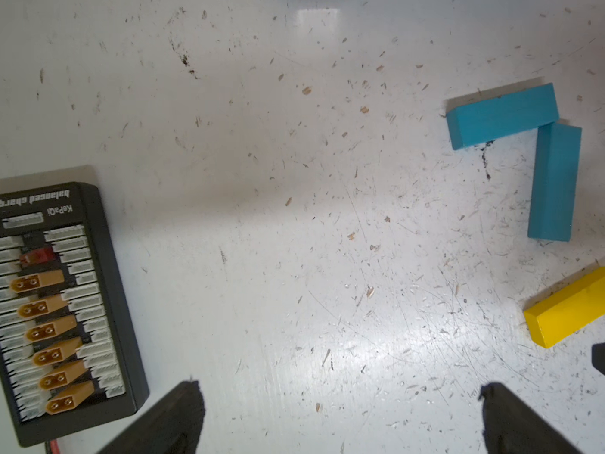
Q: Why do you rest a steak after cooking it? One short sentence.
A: Resting lets the juices settle so less runs out when you cut it.
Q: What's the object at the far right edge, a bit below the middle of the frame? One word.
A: Block
Q: what depth is the spot at (486, 83) at
Answer in millimetres.
A: 224 mm
Q: Can you tell how far the spot at (295, 4) is from the camera, in millimetres?
A: 217 mm
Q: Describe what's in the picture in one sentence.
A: A scuffed white surface with a black multi-port charging board on the left, two teal blocks and a yellow block on the right, and dark gripper tips at the bottom edge.
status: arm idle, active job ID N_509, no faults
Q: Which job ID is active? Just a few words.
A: Job ID N_509
